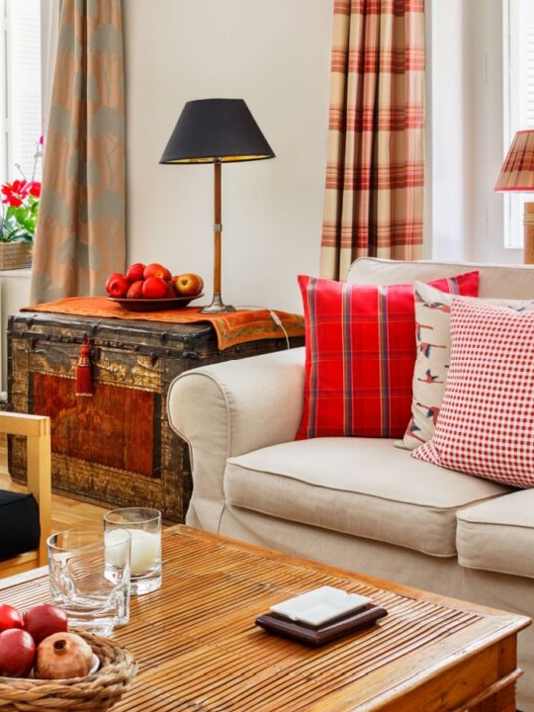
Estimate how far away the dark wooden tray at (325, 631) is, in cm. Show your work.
Endpoints: (255, 625), (387, 615)
True size ≈ 19.8 cm
Size in pixels = √((387 − 255)² + (625 − 615)²) = 132 px
Focal length ≈ 1070 px
Distance from the camera = focal length × true size / size in pixels = 1070 × 19.8 / 132 = 160.5 cm
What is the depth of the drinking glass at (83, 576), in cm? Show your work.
Endpoints: (92, 529), (92, 633)
True size ≈ 15.8 cm
Size in pixels = 633 − 529 = 104 px
Distance from the camera = focal length × true size / size in pixels = 1070 × 15.8 / 104 = 162.6 cm
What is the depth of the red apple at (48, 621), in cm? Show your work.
Endpoints: (24, 629), (63, 612)
True size ≈ 5.3 cm
Size in pixels = √((63 − 24)² + (629 − 612)²) = 43 px
Distance from the camera = focal length × true size / size in pixels = 1070 × 5.3 / 43 = 131.9 cm
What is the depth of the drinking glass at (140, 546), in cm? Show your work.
Endpoints: (134, 507), (134, 595)
True size ≈ 14.7 cm
Size in pixels = 595 − 507 = 88 px
Distance from the camera = focal length × true size / size in pixels = 1070 × 14.7 / 88 = 178.7 cm
